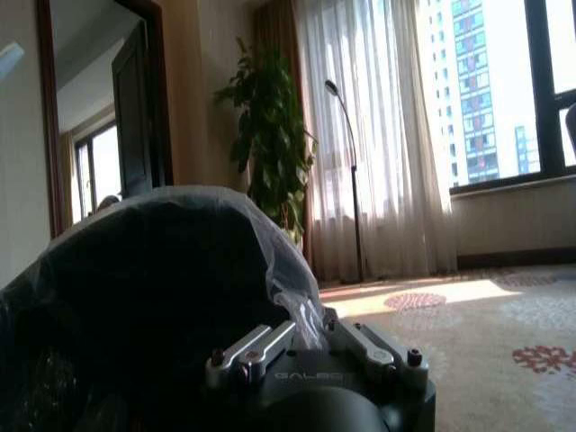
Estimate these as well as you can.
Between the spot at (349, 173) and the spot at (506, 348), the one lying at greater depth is the spot at (349, 173).
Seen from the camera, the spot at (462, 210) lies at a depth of 8.0 ft.
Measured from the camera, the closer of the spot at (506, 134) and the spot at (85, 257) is the spot at (85, 257).
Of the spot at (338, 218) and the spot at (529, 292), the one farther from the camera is the spot at (338, 218).
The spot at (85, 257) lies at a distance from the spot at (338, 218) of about 9.2 ft.
